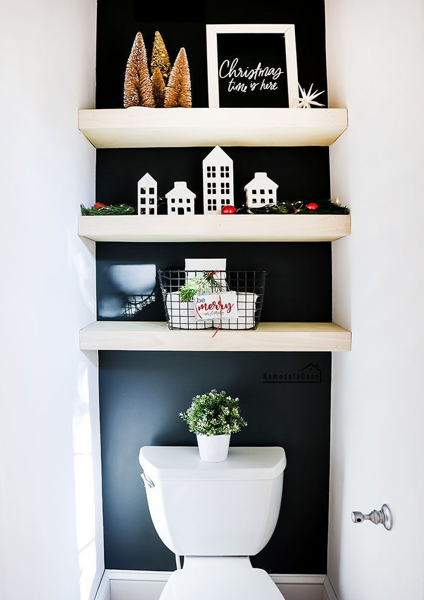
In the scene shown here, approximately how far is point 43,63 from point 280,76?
2.80 feet

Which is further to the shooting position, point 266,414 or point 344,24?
point 266,414

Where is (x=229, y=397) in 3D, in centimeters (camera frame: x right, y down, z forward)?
(6, 34, 161)

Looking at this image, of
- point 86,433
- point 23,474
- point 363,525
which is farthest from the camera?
point 86,433

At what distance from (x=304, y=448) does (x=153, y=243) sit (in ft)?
3.11

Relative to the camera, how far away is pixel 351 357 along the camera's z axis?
144cm

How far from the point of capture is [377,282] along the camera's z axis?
1200 millimetres

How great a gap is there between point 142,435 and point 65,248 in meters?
0.77

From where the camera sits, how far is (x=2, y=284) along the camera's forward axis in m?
0.96

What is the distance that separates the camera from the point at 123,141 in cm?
159

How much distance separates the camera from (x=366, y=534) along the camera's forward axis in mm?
1268

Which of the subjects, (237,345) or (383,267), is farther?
(237,345)

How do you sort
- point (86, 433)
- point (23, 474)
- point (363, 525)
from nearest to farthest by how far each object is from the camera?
1. point (23, 474)
2. point (363, 525)
3. point (86, 433)

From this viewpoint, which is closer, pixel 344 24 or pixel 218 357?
pixel 344 24

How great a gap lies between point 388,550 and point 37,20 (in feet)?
5.06

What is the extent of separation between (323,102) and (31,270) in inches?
47.6

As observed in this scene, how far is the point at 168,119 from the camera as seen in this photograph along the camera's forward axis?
4.78 ft

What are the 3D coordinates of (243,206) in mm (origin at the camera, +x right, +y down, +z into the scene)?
(110, -324, 1587)

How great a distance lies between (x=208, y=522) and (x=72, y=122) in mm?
1352

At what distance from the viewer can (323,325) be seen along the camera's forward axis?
1586mm

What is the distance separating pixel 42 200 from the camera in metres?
1.18

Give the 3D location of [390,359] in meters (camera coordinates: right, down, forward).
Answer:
(0.43, 0.14, 1.11)

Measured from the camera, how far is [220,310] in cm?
145
